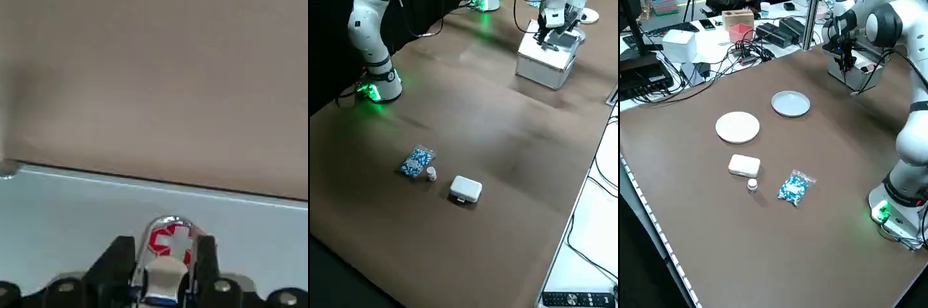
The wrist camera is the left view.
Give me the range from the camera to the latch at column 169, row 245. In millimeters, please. 175 millimeters
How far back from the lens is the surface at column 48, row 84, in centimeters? 21.9 centimeters
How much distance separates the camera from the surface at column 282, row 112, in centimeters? 19.8 centimeters
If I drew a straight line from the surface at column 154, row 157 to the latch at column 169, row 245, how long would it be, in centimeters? 6.7 centimeters
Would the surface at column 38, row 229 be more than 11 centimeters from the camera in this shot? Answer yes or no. yes
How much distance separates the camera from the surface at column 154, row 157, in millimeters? 228 millimeters
